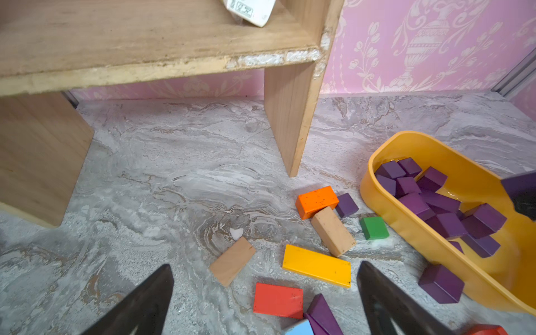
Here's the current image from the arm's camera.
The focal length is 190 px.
width of the green block seen at (373,225)? Use m. A rough figure will do. Number only.
=> 0.04
